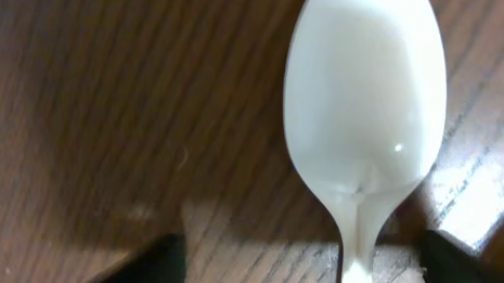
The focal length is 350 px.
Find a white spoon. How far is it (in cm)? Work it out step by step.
Pixel: (364, 78)
Opposite edges: (285, 136), (441, 136)
Span in the image = 441 - 285 = 156 px
Actual span ≈ 3.8 cm
Distance from the camera = focal length · actual span / span in the image = 350 · 3.8 / 156 = 8.5 cm
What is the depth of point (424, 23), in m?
0.079
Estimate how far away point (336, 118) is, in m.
0.086
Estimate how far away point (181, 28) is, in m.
0.083
